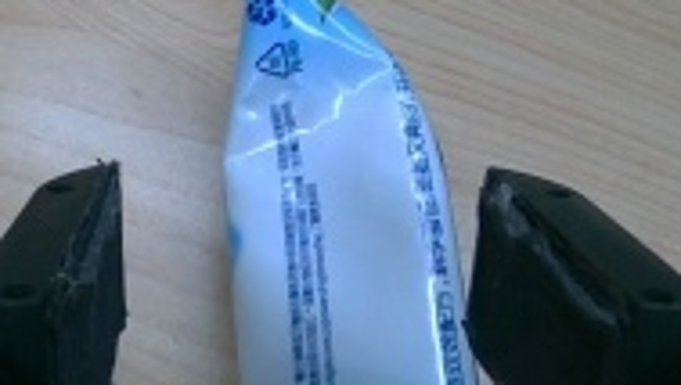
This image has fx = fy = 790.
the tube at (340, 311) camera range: 139 millimeters
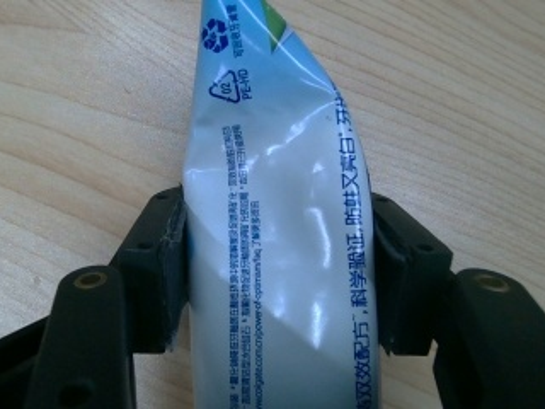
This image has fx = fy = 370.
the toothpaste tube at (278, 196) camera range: 80 millimeters
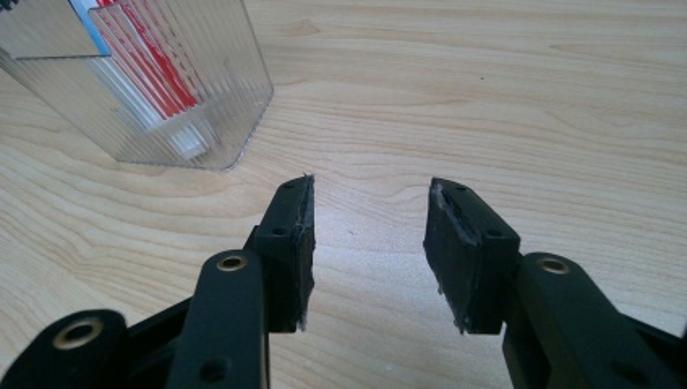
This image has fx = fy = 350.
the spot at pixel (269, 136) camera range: 230 millimeters
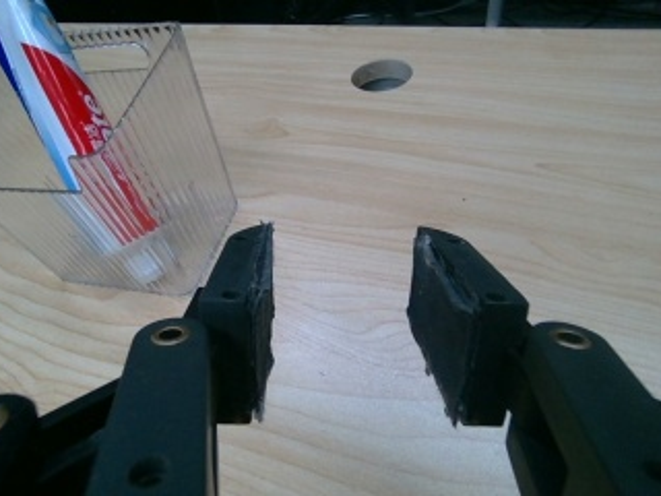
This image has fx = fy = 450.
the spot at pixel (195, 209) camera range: 240 millimeters
